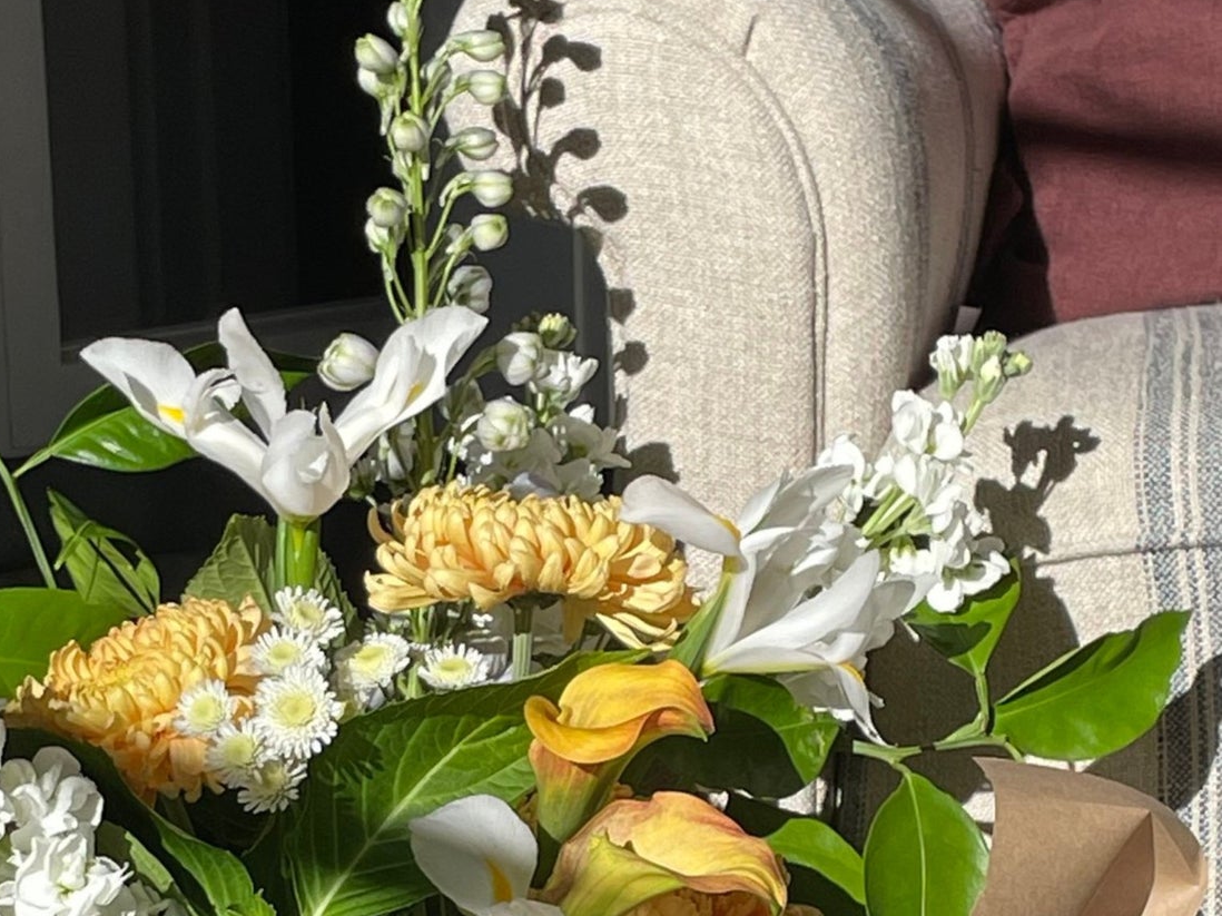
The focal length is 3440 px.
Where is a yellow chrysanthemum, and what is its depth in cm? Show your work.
Pixel: (533, 560)
Endpoints: (376, 535), (690, 588)
Apparent size = sqrt((690 - 376)^2 + (588 - 535)^2) = 318 px
Real size: about 10.9 cm
Distance = focal length * real size / apparent size = 3440 * 10.9 / 318 = 117.9 cm
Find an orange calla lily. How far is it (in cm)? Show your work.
Pixel: (653, 865)
Endpoints: (548, 897), (762, 839)
Apparent size = sqrt((762 - 548)^2 + (897 - 839)^2) = 222 px
Real size: about 7.1 cm
Distance = focal length * real size / apparent size = 3440 * 7.1 / 222 = 110.0 cm
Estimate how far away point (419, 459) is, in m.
1.318
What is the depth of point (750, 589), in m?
1.183
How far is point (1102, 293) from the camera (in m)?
1.667
